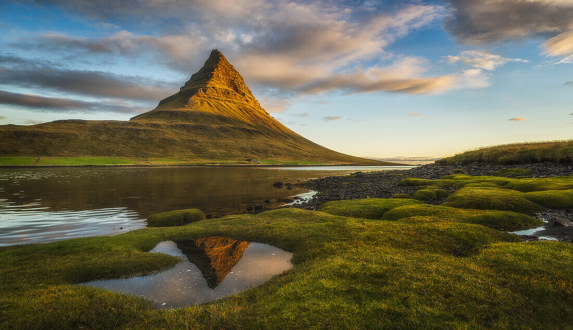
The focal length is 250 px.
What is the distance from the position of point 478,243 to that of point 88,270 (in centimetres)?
1891

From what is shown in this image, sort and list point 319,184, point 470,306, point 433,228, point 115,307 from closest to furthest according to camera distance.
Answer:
point 470,306 < point 115,307 < point 433,228 < point 319,184

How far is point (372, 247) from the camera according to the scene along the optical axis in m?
12.6

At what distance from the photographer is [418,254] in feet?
37.8

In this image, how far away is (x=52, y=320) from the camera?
768 cm

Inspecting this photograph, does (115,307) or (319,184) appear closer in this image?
(115,307)

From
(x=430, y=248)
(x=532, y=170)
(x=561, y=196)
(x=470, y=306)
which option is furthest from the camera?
(x=532, y=170)

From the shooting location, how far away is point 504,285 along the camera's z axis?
827 centimetres

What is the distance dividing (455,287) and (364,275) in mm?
2729

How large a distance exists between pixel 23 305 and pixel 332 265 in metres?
10.5

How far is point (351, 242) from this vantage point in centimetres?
1380

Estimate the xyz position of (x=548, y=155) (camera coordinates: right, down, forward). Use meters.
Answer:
(45.65, -1.72, 44.06)

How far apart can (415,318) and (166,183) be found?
64.5 meters

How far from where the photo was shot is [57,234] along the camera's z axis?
811 inches

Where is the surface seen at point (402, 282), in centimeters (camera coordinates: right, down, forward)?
(386, 391, 844)

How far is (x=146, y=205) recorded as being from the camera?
34594mm

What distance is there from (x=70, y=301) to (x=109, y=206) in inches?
1188

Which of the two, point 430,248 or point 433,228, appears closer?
point 430,248

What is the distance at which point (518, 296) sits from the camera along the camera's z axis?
759cm

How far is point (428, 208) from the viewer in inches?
831

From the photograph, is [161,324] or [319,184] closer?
[161,324]

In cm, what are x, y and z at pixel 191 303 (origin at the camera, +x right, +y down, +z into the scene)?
(-360, 525, 963)

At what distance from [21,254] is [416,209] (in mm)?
25929
